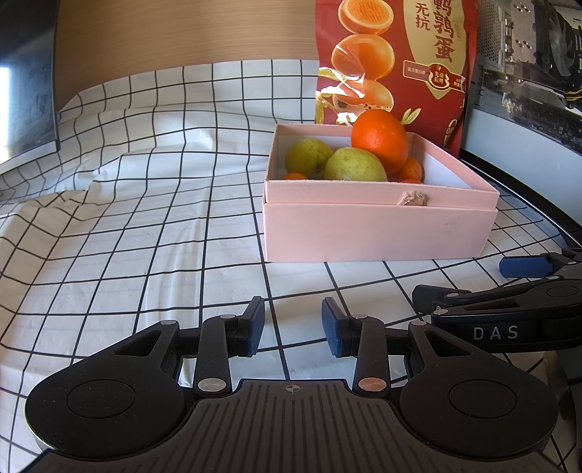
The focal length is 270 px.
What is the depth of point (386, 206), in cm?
18.4
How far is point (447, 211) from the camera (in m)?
0.186
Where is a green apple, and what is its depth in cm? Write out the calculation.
Position in the image: (348, 163)
Edge pixels: (326, 163), (382, 165)
Size in the image = √((382 - 326)² + (165 - 163)²) = 56 px
Real size ≈ 5.5 cm
Depth = focal length × real size / size in the image = 270 × 5.5 / 56 = 26.5 cm
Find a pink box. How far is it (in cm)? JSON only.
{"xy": [314, 221], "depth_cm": 19.0}
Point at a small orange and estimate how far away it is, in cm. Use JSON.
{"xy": [378, 133], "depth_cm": 26.7}
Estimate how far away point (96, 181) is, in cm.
31.0
